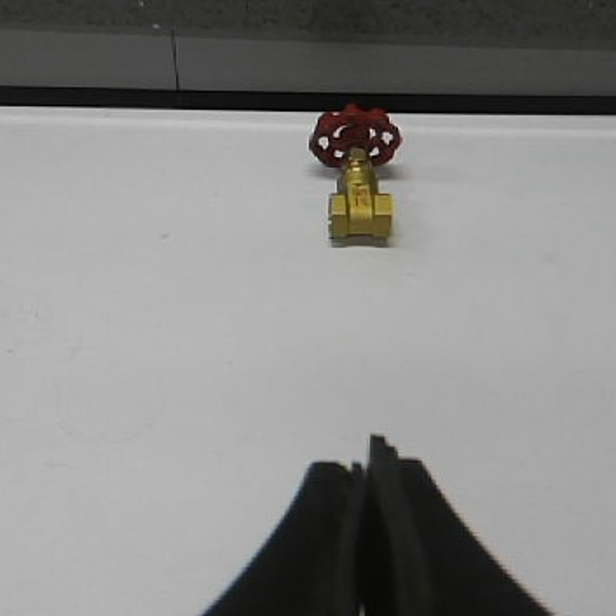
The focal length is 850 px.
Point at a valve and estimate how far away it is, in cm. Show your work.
Position in the image: (355, 140)
Edge pixels: (344, 242), (358, 108)
Size in the image = √((358 − 344)² + (242 − 108)²) = 135 px
Real size ≈ 7.5 cm
Depth = focal length × real size / size in the image = 850 × 7.5 / 135 = 47.2 cm
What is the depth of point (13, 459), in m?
0.370
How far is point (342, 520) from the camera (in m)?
0.103
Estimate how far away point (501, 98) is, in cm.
56.4
